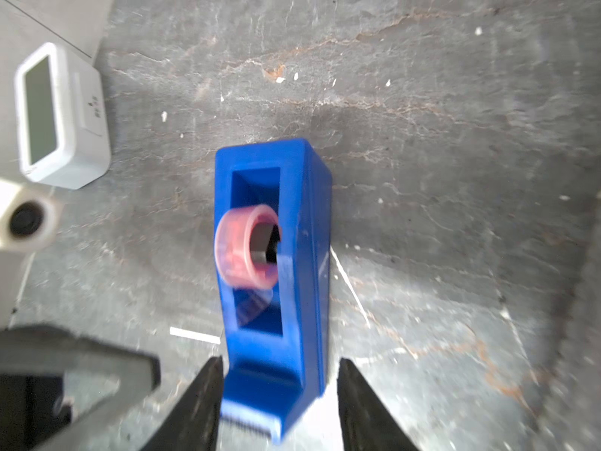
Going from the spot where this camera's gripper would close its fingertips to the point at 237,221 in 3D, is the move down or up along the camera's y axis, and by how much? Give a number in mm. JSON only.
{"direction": "up", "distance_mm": 53}

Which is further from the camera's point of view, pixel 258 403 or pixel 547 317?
pixel 547 317

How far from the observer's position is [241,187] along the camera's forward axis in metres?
0.155

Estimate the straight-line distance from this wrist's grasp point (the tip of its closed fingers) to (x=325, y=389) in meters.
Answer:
0.105

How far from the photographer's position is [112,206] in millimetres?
264

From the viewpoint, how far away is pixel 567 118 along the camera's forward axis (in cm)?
15.4

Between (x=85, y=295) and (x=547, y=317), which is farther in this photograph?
(x=85, y=295)

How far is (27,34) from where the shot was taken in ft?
0.968

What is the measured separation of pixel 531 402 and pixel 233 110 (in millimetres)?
276

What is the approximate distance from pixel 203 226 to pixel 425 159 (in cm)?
18.3

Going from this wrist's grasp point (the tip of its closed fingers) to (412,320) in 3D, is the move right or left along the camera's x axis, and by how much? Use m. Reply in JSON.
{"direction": "right", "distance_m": 0.077}

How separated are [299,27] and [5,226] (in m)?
0.232

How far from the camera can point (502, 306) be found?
15.5 centimetres

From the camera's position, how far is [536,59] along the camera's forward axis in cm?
16.1

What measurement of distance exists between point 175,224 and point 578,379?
0.952 ft

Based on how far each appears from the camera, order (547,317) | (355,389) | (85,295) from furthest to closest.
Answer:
(85,295)
(547,317)
(355,389)

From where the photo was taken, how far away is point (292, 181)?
0.136 meters

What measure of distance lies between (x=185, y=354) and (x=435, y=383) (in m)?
0.195

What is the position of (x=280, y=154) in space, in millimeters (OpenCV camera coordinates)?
(-12, -37, 140)

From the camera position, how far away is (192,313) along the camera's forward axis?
0.219 meters

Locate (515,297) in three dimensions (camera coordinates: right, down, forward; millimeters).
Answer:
(124, 38, 154)

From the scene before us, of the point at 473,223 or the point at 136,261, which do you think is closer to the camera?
the point at 473,223

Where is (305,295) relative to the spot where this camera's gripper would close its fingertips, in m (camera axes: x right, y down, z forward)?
(0.008, -0.014, 0.047)

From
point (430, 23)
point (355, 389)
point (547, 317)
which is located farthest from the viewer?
point (430, 23)

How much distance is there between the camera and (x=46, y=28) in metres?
0.307

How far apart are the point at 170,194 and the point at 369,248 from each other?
7.46 inches

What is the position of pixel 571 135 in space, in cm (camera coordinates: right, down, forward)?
(15.2, -4.7, 15.3)
